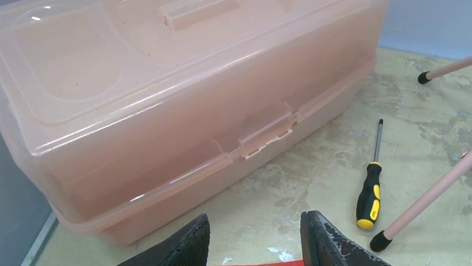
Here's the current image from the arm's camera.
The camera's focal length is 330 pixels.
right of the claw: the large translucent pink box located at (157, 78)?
No.
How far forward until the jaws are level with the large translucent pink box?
15.1 cm.
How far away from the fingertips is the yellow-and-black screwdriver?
30.2 cm.
